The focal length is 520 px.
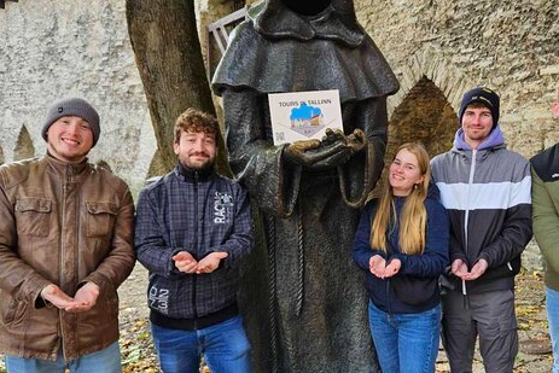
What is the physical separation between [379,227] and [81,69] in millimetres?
17365

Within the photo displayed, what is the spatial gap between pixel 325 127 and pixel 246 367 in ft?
3.18

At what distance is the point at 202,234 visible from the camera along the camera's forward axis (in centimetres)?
198

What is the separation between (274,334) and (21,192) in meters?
1.06

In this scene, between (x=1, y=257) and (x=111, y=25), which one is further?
(x=111, y=25)

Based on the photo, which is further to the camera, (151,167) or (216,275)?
(151,167)

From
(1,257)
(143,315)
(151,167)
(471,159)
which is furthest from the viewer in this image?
(151,167)

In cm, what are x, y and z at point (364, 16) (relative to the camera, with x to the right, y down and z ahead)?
(148, -298, 898)

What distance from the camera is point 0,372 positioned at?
169 inches

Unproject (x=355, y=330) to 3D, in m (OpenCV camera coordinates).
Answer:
(0.31, 0.58, 2.11)

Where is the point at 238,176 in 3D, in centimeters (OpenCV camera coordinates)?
(-15, -4, 196)

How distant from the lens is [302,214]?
1977 millimetres

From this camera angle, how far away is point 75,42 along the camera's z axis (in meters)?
17.6

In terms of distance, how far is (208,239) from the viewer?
6.47 ft

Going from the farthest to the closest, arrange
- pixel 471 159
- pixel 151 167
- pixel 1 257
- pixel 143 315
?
pixel 151 167, pixel 143 315, pixel 471 159, pixel 1 257

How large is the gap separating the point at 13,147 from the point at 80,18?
7.54 meters

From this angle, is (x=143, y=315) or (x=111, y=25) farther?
(x=111, y=25)

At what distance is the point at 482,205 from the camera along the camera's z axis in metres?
2.19

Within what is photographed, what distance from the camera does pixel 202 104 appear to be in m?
4.23

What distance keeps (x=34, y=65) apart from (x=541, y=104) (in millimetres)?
19052

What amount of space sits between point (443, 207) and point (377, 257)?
1.51 feet

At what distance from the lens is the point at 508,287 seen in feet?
7.25

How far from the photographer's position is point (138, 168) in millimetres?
15444
